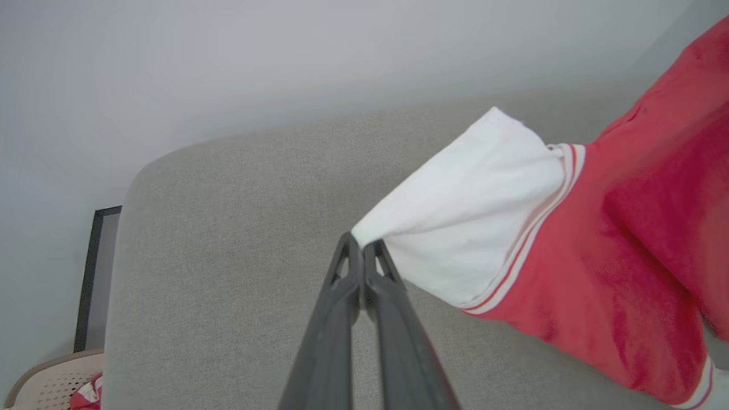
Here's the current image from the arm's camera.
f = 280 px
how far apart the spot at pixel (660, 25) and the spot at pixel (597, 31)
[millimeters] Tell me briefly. My estimate is 119 mm.
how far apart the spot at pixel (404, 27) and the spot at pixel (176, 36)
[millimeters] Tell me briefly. My estimate is 319 mm.
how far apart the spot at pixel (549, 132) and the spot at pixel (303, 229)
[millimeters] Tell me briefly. My estimate is 356 mm.
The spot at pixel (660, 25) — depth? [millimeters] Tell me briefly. It's 440 mm away.
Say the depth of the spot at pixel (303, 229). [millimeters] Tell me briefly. Looks like 327 mm.
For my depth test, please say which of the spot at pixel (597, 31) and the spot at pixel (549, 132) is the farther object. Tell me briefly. That would be the spot at pixel (597, 31).
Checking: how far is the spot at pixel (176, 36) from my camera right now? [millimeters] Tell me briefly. Approximately 375 mm.
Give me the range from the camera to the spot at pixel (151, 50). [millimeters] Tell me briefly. 385 mm from the camera.
